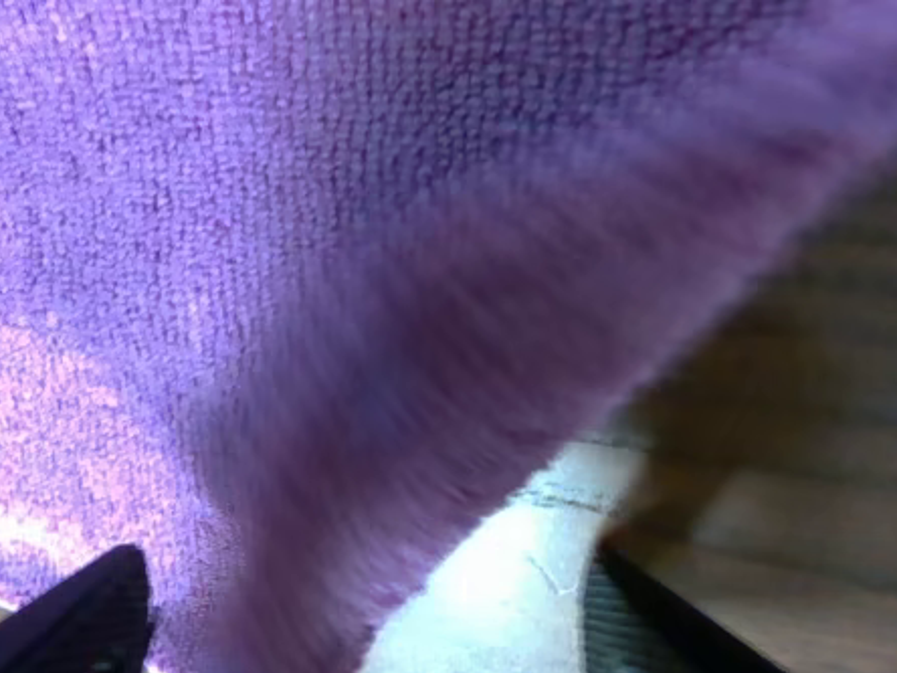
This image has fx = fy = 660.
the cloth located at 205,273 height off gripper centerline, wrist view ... 4.3 cm up
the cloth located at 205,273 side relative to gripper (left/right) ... left
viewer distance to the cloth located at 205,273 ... 9.6 cm
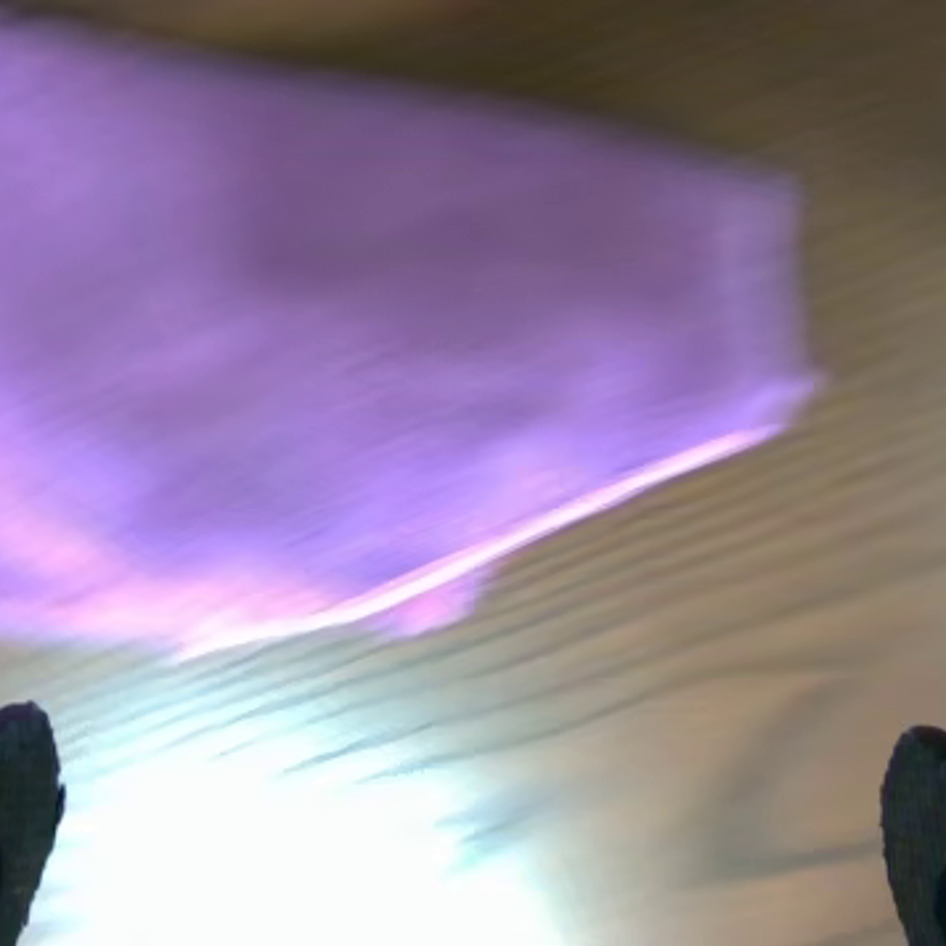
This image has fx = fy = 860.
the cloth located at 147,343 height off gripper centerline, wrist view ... 1.7 cm up
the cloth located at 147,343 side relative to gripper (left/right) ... left
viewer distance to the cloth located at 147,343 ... 19.4 cm
